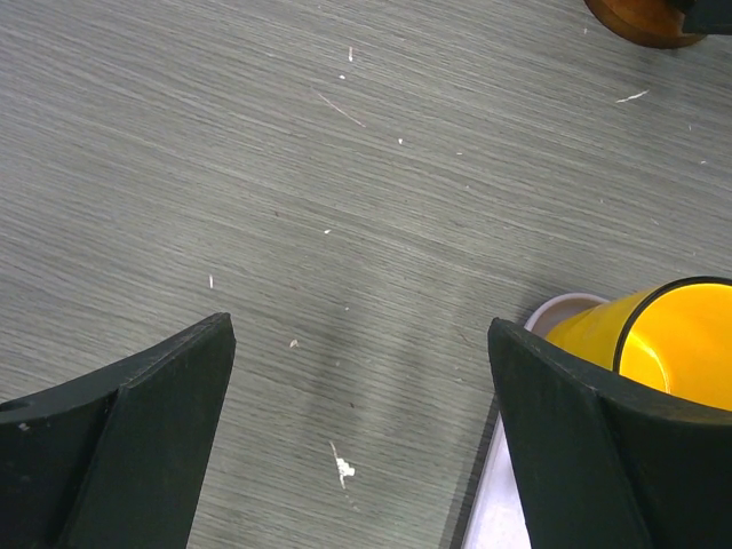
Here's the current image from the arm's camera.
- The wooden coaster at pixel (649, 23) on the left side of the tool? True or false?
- false
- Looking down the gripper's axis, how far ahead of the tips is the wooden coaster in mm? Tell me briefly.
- Approximately 233 millimeters.
